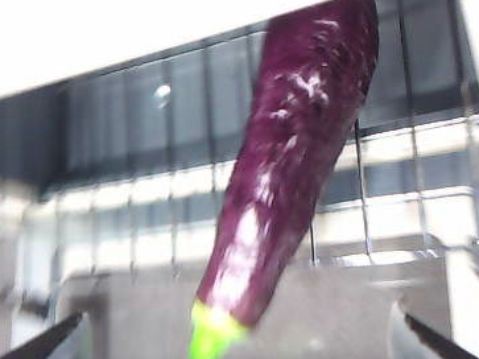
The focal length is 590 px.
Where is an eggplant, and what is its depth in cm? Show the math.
Location: (284, 166)
Opposite edges: (233, 166), (321, 190)
Apparent size = √((321 - 233)² + (190 - 166)²) = 91 px
Physical size ≈ 3.6 cm
Depth = focal length · physical size / apparent size = 590 · 3.6 / 91 = 23.3 cm
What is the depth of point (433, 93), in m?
0.26
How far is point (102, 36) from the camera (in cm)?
15.5
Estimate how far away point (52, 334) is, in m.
0.11
